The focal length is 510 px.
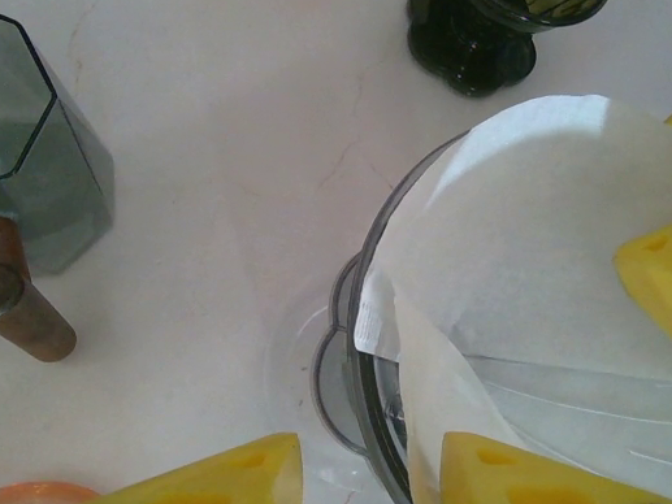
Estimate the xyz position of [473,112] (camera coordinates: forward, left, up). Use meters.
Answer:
(0.341, -0.093, 0.094)

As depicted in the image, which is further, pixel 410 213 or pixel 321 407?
pixel 321 407

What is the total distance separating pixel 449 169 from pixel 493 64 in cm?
26.7

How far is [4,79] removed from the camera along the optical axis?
23.6 cm

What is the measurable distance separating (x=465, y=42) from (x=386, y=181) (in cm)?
10.9

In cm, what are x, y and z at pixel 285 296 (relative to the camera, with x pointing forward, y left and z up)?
(28.3, 2.8, -2.5)

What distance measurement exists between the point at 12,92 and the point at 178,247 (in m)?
0.106

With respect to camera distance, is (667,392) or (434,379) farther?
(667,392)

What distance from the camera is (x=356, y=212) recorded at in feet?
1.001

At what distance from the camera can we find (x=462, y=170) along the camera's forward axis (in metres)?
0.107

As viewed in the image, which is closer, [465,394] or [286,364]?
[465,394]

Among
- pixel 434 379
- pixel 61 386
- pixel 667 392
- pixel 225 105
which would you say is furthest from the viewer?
pixel 225 105

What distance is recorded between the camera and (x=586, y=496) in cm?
6.5

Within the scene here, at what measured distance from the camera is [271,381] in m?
0.269

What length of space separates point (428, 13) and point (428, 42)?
2.0 cm

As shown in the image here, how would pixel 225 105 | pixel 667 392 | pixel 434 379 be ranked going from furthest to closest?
pixel 225 105 > pixel 667 392 > pixel 434 379

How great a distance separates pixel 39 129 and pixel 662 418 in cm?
21.7

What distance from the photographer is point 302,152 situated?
1.012 ft

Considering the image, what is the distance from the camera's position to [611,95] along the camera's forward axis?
14.59 inches

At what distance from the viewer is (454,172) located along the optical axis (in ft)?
0.348

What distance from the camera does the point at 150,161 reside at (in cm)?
28.9

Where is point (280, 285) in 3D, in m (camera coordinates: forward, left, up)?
(0.284, 0.031, -0.018)
